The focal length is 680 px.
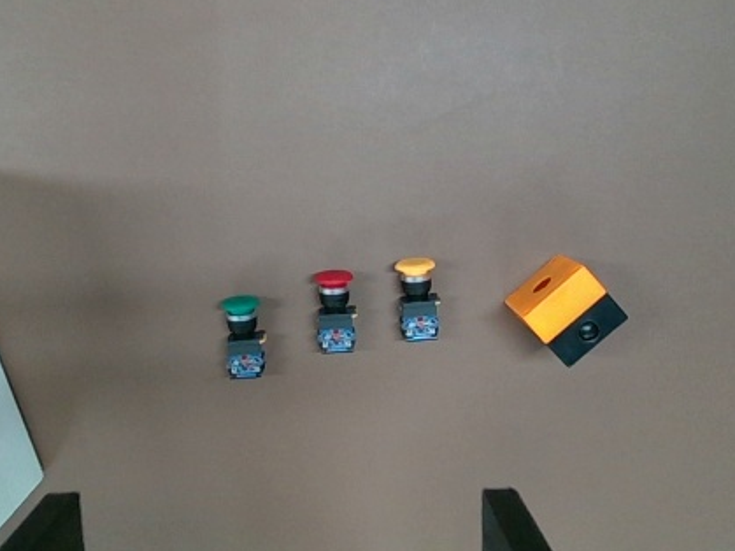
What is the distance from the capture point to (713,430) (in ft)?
2.37

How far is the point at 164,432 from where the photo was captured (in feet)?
2.31

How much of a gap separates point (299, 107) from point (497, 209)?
0.711 feet

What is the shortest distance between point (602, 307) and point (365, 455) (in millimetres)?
282

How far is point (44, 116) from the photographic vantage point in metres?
0.64

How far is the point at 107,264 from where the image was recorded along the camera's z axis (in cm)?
66.8

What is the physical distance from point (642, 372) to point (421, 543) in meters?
0.29

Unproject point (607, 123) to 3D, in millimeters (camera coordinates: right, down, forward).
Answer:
(230, -146, 660)

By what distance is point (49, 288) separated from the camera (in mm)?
671

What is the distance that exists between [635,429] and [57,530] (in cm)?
68.5

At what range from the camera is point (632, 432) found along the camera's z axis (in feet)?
2.36

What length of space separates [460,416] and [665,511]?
0.797ft

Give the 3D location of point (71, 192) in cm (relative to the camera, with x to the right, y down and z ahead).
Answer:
(-29.4, -8.3, 65.3)

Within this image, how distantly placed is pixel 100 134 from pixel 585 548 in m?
0.66

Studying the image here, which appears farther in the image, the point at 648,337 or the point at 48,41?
the point at 648,337

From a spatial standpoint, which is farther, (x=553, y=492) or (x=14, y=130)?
(x=553, y=492)

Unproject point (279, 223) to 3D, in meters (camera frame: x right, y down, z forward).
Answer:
(-0.087, -0.051, 0.667)

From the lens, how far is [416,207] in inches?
26.33

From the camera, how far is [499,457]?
0.72m

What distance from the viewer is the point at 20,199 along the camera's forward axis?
0.65 m

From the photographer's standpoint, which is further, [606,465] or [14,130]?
[606,465]
